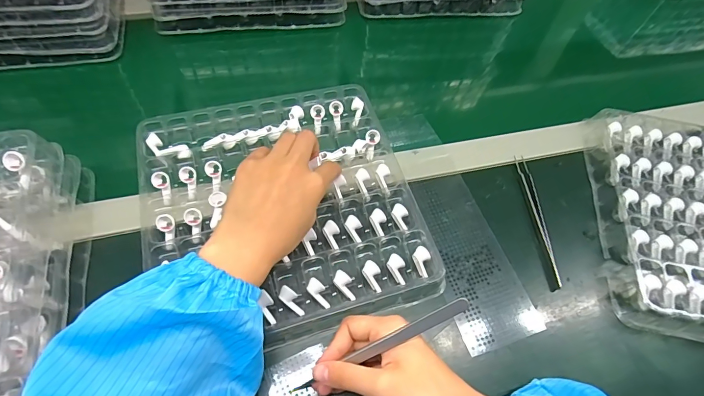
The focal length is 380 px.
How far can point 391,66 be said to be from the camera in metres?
0.672

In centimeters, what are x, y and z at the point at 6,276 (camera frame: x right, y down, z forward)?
(-24.8, 5.6, 27.2)

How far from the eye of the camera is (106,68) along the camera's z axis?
1.636 feet

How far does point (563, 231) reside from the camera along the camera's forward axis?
40.0 centimetres

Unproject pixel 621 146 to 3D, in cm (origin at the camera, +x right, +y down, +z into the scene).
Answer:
(32.1, -6.1, 45.2)

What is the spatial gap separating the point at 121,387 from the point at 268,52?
19.25 inches

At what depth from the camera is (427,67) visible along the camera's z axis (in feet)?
2.252

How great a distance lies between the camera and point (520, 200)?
41.4 centimetres

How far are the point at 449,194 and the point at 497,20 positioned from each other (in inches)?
14.49

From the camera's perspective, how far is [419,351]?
0.264 metres

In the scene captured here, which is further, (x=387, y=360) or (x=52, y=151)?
(x=52, y=151)

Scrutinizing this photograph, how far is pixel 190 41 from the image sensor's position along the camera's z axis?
53.8 centimetres

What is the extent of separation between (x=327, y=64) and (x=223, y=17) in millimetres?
169

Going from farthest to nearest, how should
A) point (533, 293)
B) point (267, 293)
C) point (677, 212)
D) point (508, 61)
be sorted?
point (508, 61) > point (677, 212) > point (533, 293) > point (267, 293)

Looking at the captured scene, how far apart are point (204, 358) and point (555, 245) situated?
33.9cm

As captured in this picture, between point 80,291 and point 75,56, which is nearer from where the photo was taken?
point 80,291

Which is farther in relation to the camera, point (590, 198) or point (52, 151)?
point (590, 198)

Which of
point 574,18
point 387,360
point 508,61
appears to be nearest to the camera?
point 387,360

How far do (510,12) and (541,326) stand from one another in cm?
49.0

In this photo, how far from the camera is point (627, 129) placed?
45.2 cm

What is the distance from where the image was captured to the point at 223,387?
248mm

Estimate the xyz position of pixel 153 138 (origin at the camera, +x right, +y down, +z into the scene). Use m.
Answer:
(-0.204, -0.061, 0.388)

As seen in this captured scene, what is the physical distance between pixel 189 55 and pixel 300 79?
0.564ft
